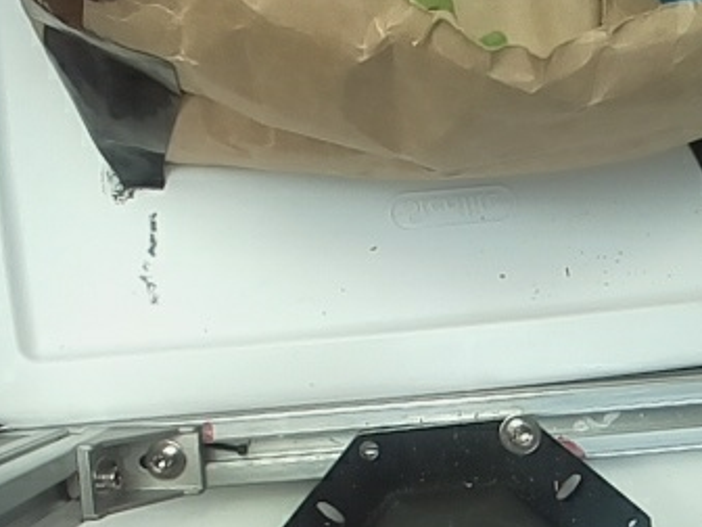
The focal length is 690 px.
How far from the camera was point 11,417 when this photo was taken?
0.961 feet

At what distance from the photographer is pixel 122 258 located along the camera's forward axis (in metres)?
0.303

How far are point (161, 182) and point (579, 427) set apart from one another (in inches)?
8.03

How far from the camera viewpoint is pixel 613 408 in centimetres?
27.4

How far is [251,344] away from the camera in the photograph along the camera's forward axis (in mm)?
291

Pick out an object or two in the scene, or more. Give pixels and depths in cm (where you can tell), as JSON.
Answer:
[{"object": "bag", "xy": [437, 74]}, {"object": "aluminium rail", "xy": [581, 421], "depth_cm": 27.6}]

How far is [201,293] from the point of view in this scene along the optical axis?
0.973ft

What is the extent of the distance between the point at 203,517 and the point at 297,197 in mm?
142

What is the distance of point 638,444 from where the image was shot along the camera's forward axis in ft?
0.888

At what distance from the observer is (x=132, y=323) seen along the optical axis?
29.7 cm

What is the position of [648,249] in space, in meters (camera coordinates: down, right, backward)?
(-0.007, 0.124, -0.283)

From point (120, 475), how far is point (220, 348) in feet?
0.218

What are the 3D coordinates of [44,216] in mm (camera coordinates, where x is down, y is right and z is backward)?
(-21, -134, -308)

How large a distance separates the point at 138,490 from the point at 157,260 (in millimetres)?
97

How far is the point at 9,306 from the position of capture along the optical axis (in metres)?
0.302
